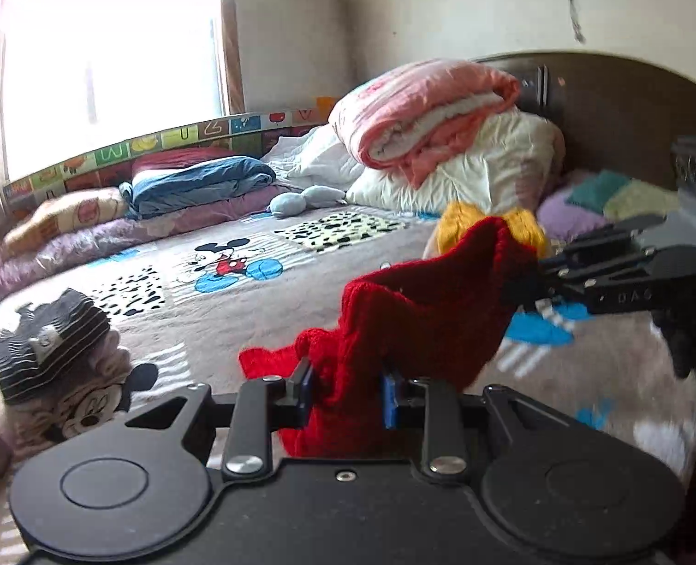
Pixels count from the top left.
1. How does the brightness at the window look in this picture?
Overexposed, washed out to white
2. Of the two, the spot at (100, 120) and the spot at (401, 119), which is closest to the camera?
spot at (401, 119)
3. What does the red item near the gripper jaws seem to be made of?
Knitted yarn
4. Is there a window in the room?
Yes, at the upper left.
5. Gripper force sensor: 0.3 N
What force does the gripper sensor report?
0.3 N
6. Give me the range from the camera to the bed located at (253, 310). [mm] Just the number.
541
